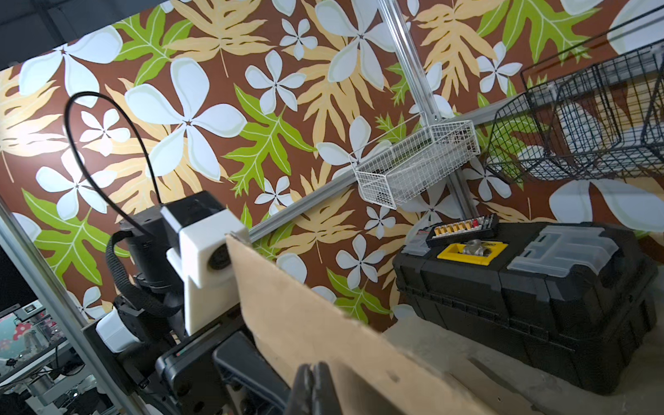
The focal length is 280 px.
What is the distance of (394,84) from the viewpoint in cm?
81.6

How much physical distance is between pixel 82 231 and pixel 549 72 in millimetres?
990

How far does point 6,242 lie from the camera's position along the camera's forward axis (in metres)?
0.510

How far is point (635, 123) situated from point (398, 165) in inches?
16.36

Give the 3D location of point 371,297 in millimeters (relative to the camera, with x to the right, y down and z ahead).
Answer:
(113, 248, 823)

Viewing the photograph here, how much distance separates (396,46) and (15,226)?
98.9 cm

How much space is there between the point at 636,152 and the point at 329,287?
64.4 centimetres

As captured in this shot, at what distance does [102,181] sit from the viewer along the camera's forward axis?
0.585m

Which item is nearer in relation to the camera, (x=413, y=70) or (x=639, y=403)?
(x=639, y=403)

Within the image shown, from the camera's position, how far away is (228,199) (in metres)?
0.676

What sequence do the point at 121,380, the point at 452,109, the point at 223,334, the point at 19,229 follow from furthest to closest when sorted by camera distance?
the point at 452,109, the point at 19,229, the point at 121,380, the point at 223,334

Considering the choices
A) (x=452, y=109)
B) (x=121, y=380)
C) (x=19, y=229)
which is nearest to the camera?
(x=121, y=380)

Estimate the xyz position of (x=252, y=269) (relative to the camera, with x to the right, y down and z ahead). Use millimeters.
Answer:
(-36, 26, 122)

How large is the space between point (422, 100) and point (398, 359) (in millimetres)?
847

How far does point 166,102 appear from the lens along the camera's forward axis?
62.2 cm

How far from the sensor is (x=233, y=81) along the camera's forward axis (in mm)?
670

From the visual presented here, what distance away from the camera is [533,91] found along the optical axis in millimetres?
561

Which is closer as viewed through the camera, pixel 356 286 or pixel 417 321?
pixel 417 321

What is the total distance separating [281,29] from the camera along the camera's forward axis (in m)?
0.705

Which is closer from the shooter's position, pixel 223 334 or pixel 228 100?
pixel 223 334

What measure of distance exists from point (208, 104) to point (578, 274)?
2.468 ft

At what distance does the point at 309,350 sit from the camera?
0.358 ft

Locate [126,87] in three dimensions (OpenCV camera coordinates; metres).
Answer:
(-0.458, -0.248, 0.595)
